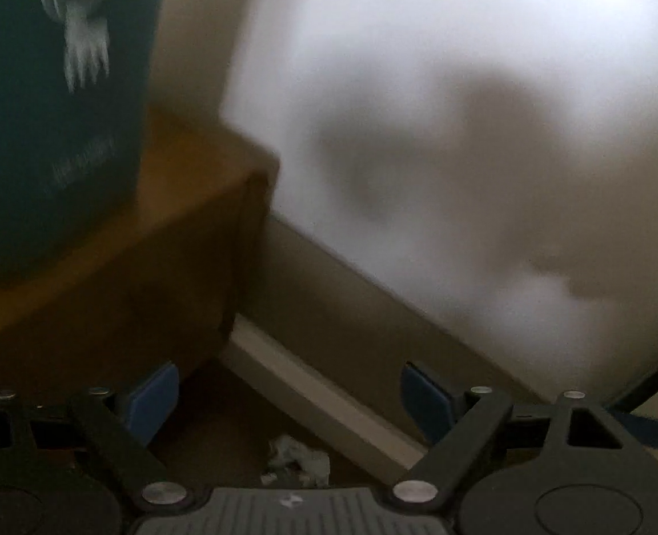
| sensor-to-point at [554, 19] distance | 12.2 in |
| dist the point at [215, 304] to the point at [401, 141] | 13.9 in |
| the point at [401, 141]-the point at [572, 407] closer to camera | the point at [572, 407] |
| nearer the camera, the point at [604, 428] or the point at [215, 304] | the point at [604, 428] |
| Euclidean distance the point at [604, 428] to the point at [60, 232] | 14.8 in |
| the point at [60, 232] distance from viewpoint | 12.0 in |
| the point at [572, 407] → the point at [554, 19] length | 15.0 in |
